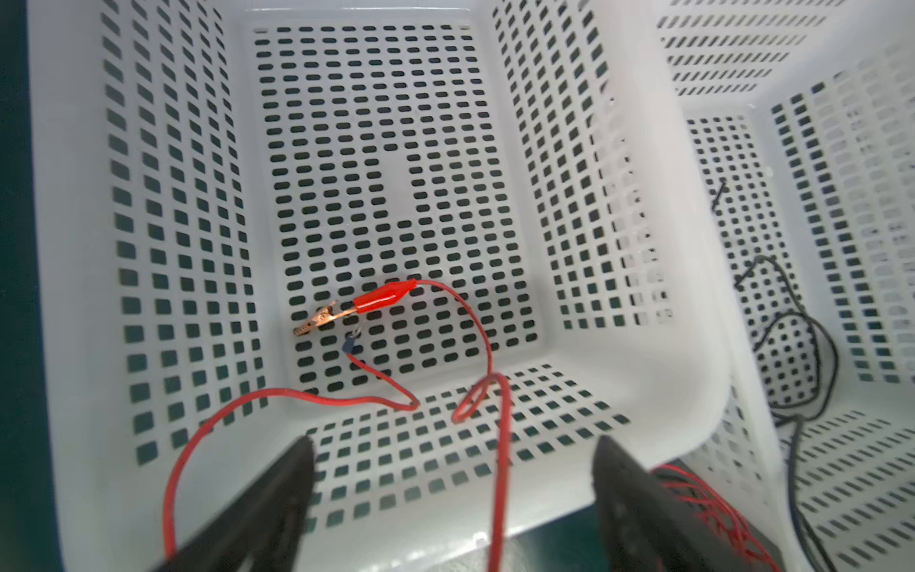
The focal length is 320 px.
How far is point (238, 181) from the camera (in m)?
0.204
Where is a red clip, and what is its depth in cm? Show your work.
Pixel: (382, 296)
Endpoints: (356, 310), (416, 281)
Span in pixels = √((416 − 356)² + (310 − 281)²) = 67 px
Physical span ≈ 4.3 cm
Depth = focal length × physical span / span in pixels = 320 × 4.3 / 67 = 20.5 cm
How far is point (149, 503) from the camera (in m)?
0.114
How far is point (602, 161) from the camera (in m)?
0.191
